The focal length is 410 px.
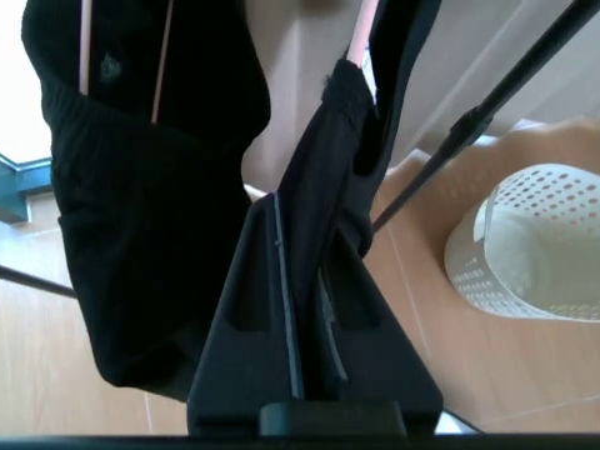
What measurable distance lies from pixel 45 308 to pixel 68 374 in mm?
222

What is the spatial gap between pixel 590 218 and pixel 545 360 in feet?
1.377

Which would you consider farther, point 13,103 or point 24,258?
point 24,258

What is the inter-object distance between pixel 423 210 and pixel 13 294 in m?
1.346

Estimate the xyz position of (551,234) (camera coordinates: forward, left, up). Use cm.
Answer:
(127.3, -74.3, -2.8)

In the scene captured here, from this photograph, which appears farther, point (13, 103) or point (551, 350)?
point (551, 350)

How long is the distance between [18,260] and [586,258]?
1.714 metres

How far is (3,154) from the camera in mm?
1151

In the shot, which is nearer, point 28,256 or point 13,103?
point 13,103

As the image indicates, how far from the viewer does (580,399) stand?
1188mm

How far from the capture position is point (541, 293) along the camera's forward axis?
1.254 metres

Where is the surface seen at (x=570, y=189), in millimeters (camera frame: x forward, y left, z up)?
(1122, -701, 93)

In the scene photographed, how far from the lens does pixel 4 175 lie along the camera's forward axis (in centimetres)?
115.4

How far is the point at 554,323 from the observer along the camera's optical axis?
4.133ft

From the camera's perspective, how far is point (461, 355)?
1.213 metres

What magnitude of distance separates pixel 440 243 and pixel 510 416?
0.517 m

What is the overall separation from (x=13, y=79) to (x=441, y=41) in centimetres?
92.0

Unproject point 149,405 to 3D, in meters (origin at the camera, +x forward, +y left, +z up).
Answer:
(1.108, 0.430, -0.516)

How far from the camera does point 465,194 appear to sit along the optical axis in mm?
1392

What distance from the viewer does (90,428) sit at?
42.48 inches

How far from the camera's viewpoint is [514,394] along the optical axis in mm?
1184
